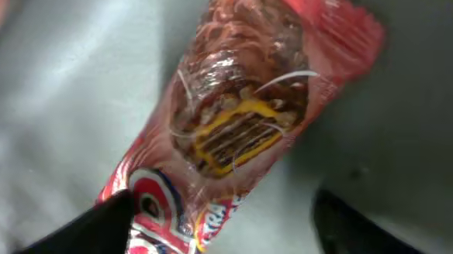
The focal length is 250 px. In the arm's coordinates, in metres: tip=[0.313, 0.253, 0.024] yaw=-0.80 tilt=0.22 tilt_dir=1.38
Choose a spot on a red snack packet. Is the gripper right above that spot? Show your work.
Red snack packet: pixel (236, 122)
Going straight down, the gripper lands at: (220, 204)
Gap right in the image ≈ 0.007 m
Gap up in the image ≈ 0.038 m
Image right, in the arm's axes = (cos(yaw), sin(yaw)) = (cos(-0.80), sin(-0.80)) = (0.697, -0.717)
Image up, in the arm's axes = (-sin(yaw), cos(yaw)) = (0.717, 0.697)
Move = gap right * image right + gap up * image up = 0.007 * (0.697, -0.717) + 0.038 * (0.717, 0.697) = (0.032, 0.021) m
Goal = tip + move = (0.313, 0.253) + (0.032, 0.021) = (0.345, 0.274) m
Distance to move = sqrt(0.032^2 + 0.021^2) = 0.038 m
Lined up (within 0.02 m)? 0.038 >= 0.02, so no
